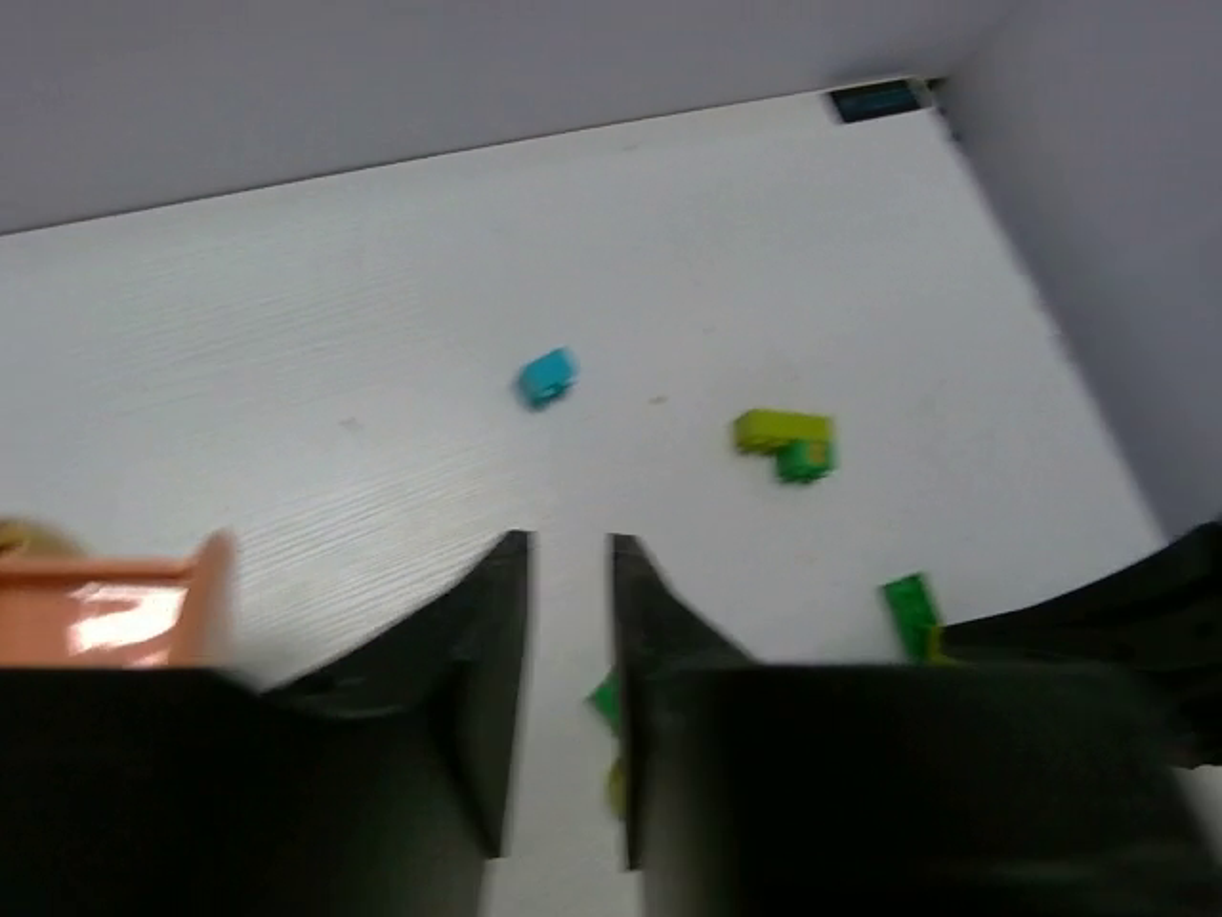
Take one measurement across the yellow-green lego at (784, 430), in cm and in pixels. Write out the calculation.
Actual size: about 7.0 cm
Opposite edges: (734, 430), (833, 430)
Size in pixels = 833 - 734 = 99 px
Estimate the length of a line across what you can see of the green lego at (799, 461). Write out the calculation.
Actual size: about 3.8 cm
Opposite edges: (776, 461), (831, 461)
Size in pixels = 831 - 776 = 55 px
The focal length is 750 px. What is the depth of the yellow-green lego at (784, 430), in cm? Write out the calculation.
Depth = focal length * actual size / size in pixels = 750 * 7.0 / 99 = 53.0 cm
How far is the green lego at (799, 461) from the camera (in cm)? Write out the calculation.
Depth = focal length * actual size / size in pixels = 750 * 3.8 / 55 = 51.8 cm
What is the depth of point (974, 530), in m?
0.582
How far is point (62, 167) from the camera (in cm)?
41.1
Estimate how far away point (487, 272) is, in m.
0.516
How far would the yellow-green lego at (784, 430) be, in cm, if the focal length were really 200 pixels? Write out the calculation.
Depth = focal length * actual size / size in pixels = 200 * 7.0 / 99 = 14.1 cm
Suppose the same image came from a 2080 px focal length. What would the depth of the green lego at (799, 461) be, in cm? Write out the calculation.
Depth = focal length * actual size / size in pixels = 2080 * 3.8 / 55 = 143.7 cm
